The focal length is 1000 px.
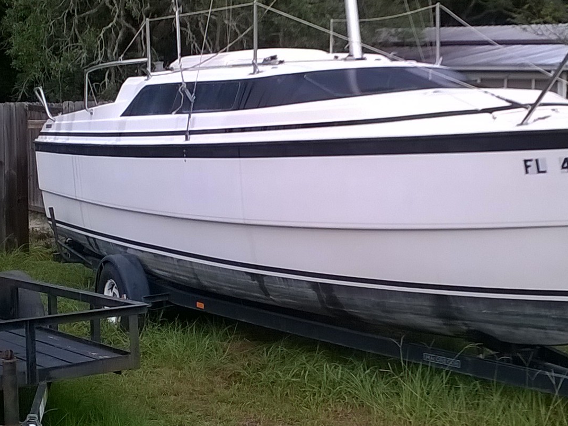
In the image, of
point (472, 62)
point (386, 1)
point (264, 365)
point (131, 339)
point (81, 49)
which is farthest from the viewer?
point (472, 62)

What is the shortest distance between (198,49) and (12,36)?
2.60 m

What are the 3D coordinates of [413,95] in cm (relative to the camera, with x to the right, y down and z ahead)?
(80, -72, 610)

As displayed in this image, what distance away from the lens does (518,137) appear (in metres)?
5.05

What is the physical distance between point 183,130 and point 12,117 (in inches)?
194

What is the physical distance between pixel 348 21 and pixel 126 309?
319 centimetres

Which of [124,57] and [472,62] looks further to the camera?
[472,62]

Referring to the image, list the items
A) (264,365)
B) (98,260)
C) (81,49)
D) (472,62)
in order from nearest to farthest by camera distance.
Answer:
(264,365), (98,260), (81,49), (472,62)

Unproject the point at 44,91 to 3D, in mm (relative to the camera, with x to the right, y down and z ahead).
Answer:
(-3447, -1757, 14530)

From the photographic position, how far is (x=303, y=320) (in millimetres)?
6648

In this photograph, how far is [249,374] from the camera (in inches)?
265

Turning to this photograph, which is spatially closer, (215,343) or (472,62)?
(215,343)

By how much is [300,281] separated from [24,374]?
2018mm

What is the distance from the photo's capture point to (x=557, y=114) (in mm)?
5365

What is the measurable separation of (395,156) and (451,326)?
108 centimetres

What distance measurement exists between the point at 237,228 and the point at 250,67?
48.1 inches

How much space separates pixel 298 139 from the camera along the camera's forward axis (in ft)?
20.0

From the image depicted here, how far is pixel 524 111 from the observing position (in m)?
5.58

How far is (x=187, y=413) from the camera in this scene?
601 centimetres

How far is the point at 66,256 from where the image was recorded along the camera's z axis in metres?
9.47

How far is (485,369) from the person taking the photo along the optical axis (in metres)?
5.66

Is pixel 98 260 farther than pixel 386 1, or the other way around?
pixel 386 1

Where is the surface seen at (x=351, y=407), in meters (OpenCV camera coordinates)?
(0.41, 1.17, 6.02)
